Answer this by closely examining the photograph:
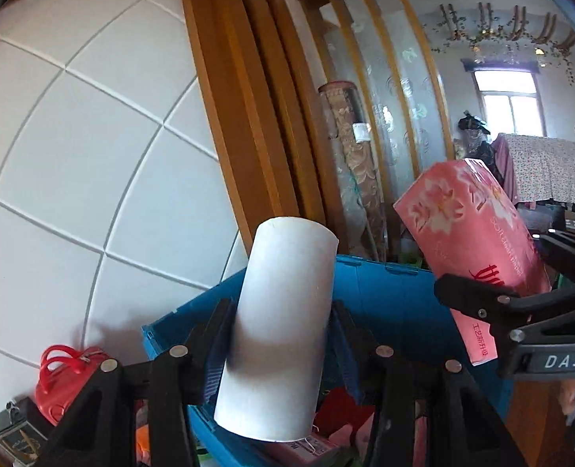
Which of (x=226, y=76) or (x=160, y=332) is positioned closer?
(x=160, y=332)

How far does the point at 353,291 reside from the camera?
1.601ft

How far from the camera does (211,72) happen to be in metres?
0.608

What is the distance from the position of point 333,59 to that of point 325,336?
1629 millimetres

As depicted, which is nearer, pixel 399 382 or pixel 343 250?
pixel 399 382

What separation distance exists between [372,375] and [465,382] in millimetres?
33

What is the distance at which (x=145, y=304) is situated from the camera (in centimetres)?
62.5

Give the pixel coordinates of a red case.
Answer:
[62,375]

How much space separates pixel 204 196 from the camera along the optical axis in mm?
760

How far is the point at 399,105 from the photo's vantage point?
111.2 centimetres

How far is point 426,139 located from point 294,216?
904 millimetres

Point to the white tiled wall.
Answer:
(75, 165)

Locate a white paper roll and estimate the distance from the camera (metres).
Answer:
(280, 326), 0.082 metres

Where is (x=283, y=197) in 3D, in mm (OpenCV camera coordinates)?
(-14, -122, 811)

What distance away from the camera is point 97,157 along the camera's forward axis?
0.496 meters

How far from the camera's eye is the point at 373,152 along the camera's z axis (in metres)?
1.229

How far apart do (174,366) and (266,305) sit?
3.9 cm

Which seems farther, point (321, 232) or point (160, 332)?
point (160, 332)

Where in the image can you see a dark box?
(19, 437)

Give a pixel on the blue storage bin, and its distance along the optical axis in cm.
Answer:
(391, 288), 41.8 cm

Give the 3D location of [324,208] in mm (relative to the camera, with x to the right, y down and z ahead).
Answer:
(158, -109, 1029)

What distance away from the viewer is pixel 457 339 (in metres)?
0.333
